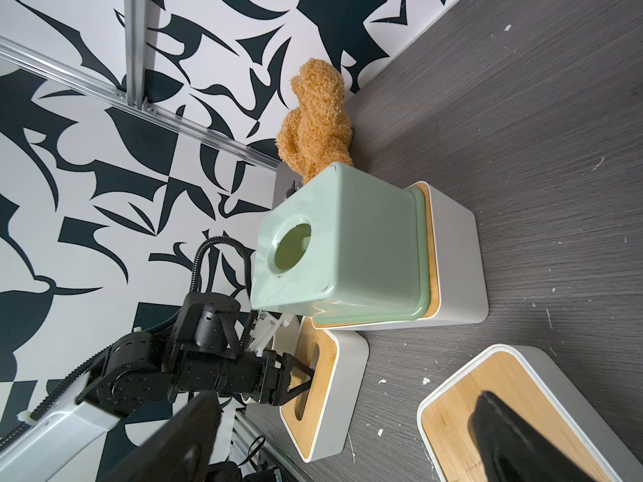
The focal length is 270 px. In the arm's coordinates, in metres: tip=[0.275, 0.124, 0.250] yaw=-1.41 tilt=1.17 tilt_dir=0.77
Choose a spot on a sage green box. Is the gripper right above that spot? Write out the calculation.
Sage green box: at (340, 268)
Going straight down, the gripper lands at: (563, 388)
Offset right in the image ≈ -0.073 m
Offset up in the image ≈ 0.075 m
Image right, in the arm's axes = (cos(yaw), sin(yaw)) = (cos(-1.41), sin(-1.41)) = (0.160, -0.987)
Image up, in the arm's axes = (-sin(yaw), cos(yaw)) = (0.987, 0.160)
Move = offset right × image right + offset up × image up = -0.073 × (0.160, -0.987) + 0.075 × (0.987, 0.160) = (0.062, 0.084) m
New position = tip + move = (0.275, 0.124) + (0.062, 0.084) = (0.337, 0.208) m
Length of the move = √(0.062² + 0.084²) = 0.104 m
Lined up (within 0.02 m)? 0.104 ≥ 0.02, so no
